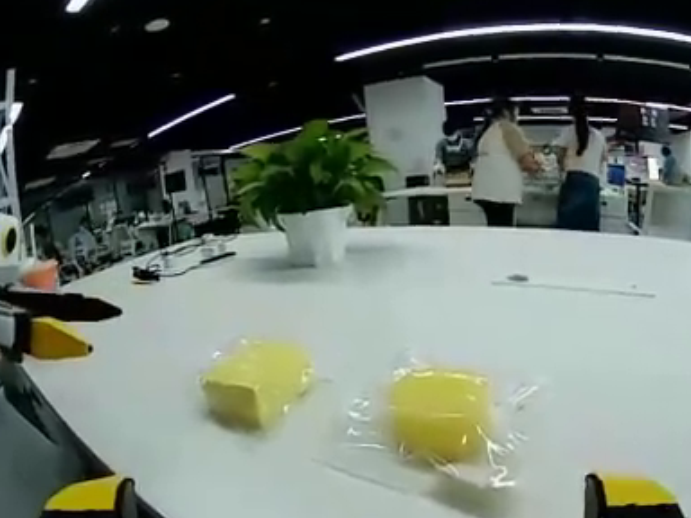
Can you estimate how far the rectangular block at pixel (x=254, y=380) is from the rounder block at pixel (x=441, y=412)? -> 16.0 centimeters
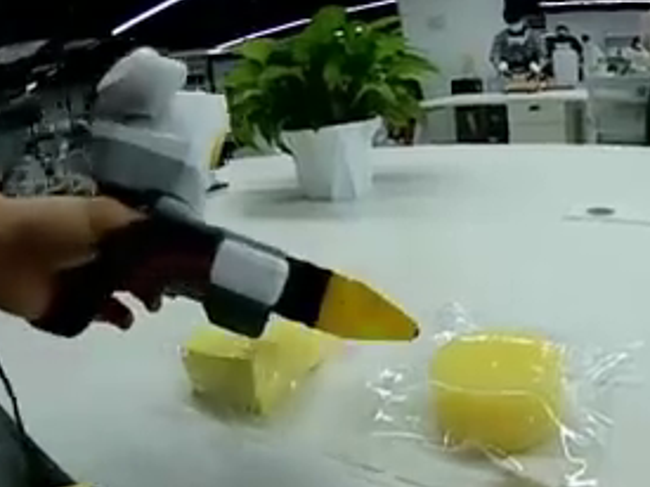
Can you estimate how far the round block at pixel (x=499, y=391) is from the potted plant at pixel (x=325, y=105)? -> 64.4 centimeters
